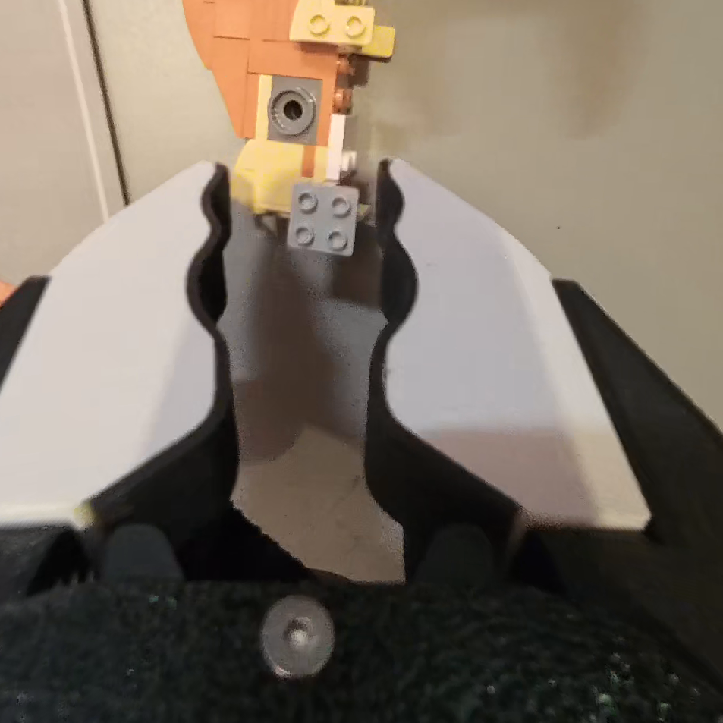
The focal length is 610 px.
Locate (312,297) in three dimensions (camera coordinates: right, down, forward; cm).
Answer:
(-1.6, -2.1, 17.9)

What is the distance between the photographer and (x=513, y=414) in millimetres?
77

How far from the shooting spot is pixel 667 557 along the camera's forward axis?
0.221 feet

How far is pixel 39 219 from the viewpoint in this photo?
157 mm

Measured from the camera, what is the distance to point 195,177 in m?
0.110

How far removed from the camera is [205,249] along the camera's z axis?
95mm

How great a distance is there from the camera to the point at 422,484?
74 millimetres

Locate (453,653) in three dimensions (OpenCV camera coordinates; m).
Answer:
(0.006, 0.021, 0.056)

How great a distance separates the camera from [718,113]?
0.583 ft

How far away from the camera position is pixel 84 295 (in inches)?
3.37

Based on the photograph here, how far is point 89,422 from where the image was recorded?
72mm

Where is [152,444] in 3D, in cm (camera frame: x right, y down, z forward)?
(-2.4, 0.8, 7.0)
